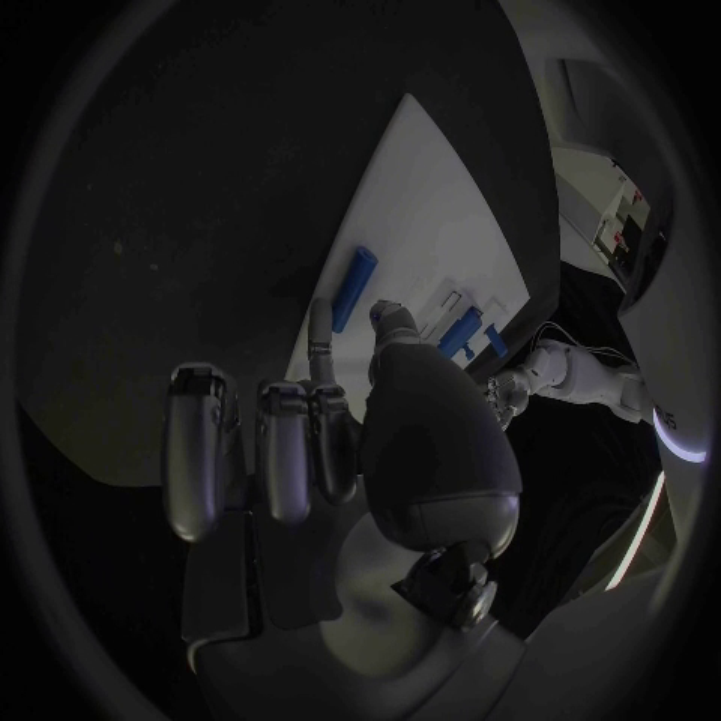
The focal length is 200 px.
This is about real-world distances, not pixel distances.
the spot at (337, 214) ↔ the spot at (394, 236) distance: 1.6 inches
the spot at (317, 221) camera range: 4.0 inches
the spot at (182, 353) depth (from camera): 4.8 inches
the spot at (394, 236) camera depth: 4.8 inches
the spot at (277, 254) or the spot at (484, 221) in front: The spot at (277, 254)
measured depth of the spot at (337, 214): 4.1 inches
camera range to the spot at (269, 221): 3.6 inches
